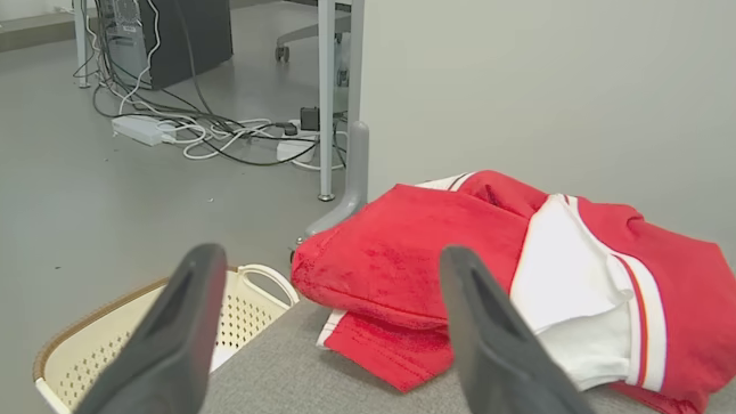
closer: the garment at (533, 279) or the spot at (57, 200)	garment at (533, 279)
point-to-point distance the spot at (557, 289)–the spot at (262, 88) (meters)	1.7
